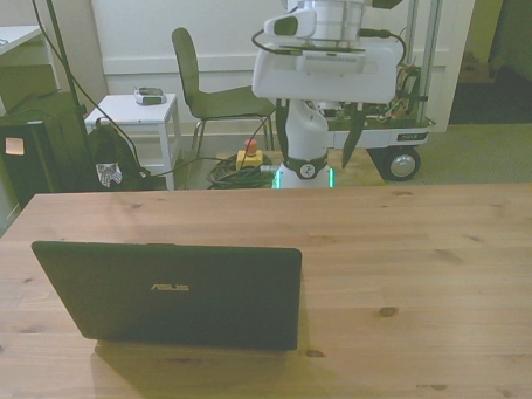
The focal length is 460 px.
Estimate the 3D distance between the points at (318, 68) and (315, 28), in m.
0.056
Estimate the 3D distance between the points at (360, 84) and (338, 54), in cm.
5.4
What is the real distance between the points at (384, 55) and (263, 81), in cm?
16.3
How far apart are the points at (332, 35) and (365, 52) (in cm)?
5.8
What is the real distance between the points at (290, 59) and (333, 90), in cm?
7.3
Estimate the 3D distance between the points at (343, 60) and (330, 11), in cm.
7.0
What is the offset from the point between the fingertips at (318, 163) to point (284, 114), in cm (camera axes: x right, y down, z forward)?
-5.5, -6.6, -3.6
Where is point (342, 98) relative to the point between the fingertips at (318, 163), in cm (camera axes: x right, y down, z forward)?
2.3, -8.2, -5.5
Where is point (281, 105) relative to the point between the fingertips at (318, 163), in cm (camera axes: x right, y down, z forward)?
-6.0, -7.6, -4.0
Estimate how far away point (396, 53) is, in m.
0.609
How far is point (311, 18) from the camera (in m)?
0.581
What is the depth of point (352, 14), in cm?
57.5
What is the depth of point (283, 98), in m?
0.648
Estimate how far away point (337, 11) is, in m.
0.570
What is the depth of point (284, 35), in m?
0.596
